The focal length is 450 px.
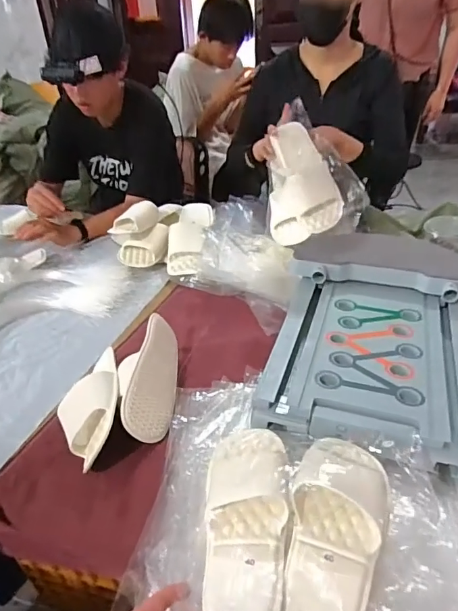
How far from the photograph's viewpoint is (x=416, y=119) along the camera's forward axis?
2.495 metres

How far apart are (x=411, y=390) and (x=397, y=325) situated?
178mm

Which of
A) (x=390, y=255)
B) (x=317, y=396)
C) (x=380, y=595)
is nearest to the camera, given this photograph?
(x=380, y=595)

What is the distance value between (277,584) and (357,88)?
1272mm

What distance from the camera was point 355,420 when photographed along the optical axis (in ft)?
1.977

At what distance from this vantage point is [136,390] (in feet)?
2.156

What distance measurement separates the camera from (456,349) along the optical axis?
0.726 meters

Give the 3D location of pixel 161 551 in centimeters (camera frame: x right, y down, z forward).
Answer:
(-7.7, 28.2, 49.3)

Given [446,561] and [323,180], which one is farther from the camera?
[323,180]

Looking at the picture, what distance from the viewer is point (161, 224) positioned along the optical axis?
118.7 centimetres

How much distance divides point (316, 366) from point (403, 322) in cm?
20.9

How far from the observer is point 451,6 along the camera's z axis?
6.799 ft

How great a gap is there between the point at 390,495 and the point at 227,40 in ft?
6.620

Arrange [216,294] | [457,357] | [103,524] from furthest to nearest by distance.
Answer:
1. [216,294]
2. [457,357]
3. [103,524]

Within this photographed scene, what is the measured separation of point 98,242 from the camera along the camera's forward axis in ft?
4.190

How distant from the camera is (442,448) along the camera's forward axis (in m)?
0.564

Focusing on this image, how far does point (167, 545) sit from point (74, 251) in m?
0.905

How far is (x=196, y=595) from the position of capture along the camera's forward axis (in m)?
0.447

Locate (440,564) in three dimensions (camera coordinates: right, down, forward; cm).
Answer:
(21.6, 26.6, 45.4)

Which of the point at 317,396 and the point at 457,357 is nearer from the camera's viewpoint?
the point at 317,396

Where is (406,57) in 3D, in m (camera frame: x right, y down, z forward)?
(0.834, -1.166, 2.256)

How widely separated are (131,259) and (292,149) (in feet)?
1.591

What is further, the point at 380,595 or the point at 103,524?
the point at 103,524
